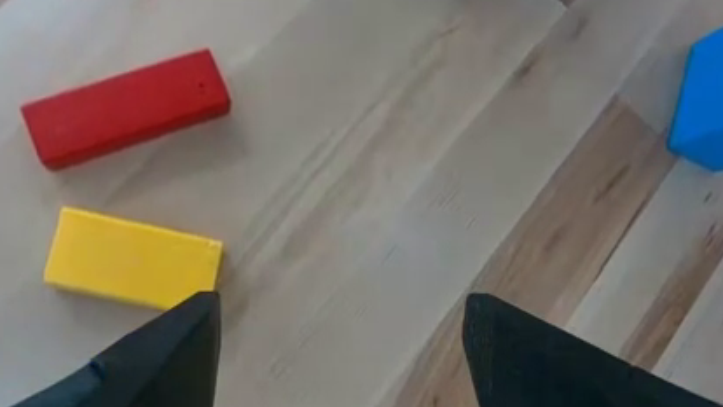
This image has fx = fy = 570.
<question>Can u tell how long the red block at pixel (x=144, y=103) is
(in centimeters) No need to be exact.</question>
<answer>7</answer>
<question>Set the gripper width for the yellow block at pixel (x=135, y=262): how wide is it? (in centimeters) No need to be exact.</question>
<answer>3</answer>
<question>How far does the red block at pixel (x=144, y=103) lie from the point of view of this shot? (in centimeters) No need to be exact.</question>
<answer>22</answer>
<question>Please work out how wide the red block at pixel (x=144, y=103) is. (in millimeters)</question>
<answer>26</answer>
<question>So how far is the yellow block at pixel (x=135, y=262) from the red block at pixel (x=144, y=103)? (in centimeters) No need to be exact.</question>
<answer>6</answer>
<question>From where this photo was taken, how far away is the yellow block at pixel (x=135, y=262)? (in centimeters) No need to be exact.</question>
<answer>21</answer>
